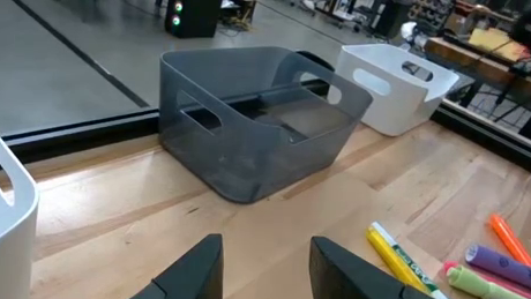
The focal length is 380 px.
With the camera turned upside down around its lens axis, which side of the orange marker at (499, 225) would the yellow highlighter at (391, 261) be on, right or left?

Right

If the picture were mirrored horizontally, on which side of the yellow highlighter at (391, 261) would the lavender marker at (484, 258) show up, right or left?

Left

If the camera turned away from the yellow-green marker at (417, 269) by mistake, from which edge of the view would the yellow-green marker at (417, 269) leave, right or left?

Right

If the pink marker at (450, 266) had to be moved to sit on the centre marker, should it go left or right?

Left

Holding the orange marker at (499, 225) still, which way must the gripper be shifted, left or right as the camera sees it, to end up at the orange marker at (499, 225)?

Right

